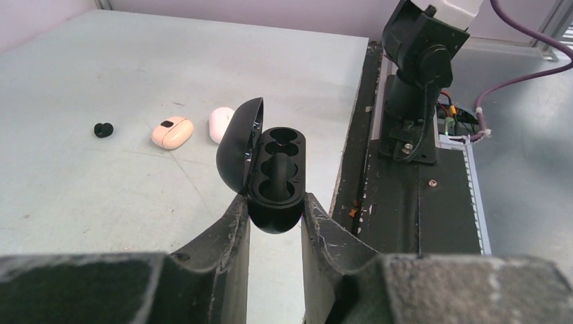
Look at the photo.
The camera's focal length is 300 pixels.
more remote of the spot at pixel (248, 133) and the spot at pixel (214, 113) ... the spot at pixel (214, 113)
nearer of the spot at pixel (365, 145) and the spot at pixel (372, 213) ... the spot at pixel (372, 213)
less depth (the spot at pixel (81, 180) vs the spot at pixel (155, 249)) ... the spot at pixel (155, 249)
depth reading for the spot at pixel (537, 193) ... 0.348 metres
the spot at pixel (248, 133) ↔ the spot at pixel (214, 113) distance ... 0.306 metres
Distance (the spot at pixel (365, 145), the spot at pixel (81, 180)) ... 0.369 metres
spatial distance the spot at pixel (537, 193) to the spot at pixel (372, 213) ... 0.197 metres
